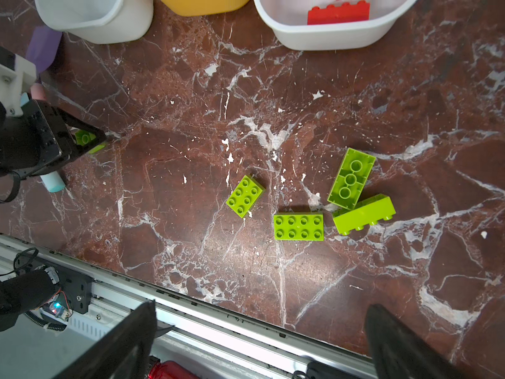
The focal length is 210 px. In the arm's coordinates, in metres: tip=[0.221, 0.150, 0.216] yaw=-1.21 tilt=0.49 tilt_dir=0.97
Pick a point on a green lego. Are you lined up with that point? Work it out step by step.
Green lego: pixel (295, 226)
Going straight down, the gripper lands at: (298, 222)
Offset right in the picture ≈ -0.003 m
Offset up in the picture ≈ -0.006 m
Picture right, in the arm's axes = (cos(yaw), sin(yaw)) = (cos(-1.21), sin(-1.21)) = (0.353, -0.936)
Picture up, in the arm's axes = (-sin(yaw), cos(yaw)) = (0.936, 0.353)
Move = offset right × picture right + offset up × picture up = -0.003 × (0.353, -0.936) + (-0.006) × (0.936, 0.353) = (-0.007, 0.001) m
New position = tip + move = (0.221, 0.150) + (-0.007, 0.001) = (0.214, 0.151) m
Length of the move = √((-0.007)² + 0.001²) = 0.007 m
Lined up (within 0.02 m)? 0.007 < 0.02, so yes
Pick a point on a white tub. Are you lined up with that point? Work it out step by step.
White tub: pixel (283, 15)
Going straight down, the gripper lands at: (298, 222)
Offset right in the picture ≈ -0.021 m
Offset up in the picture ≈ 0.247 m
Picture right, in the arm's axes = (cos(yaw), sin(yaw)) = (cos(-1.21), sin(-1.21)) = (0.353, -0.936)
Picture up, in the arm's axes = (-sin(yaw), cos(yaw)) = (0.936, 0.353)
Move = offset right × picture right + offset up × picture up = -0.021 × (0.353, -0.936) + 0.247 × (0.936, 0.353) = (0.224, 0.107) m
New position = tip + move = (0.221, 0.150) + (0.224, 0.107) = (0.445, 0.257) m
Length of the move = √(0.224² + 0.107²) = 0.248 m
Lined up (within 0.02 m)? 0.248 ≥ 0.02, so no
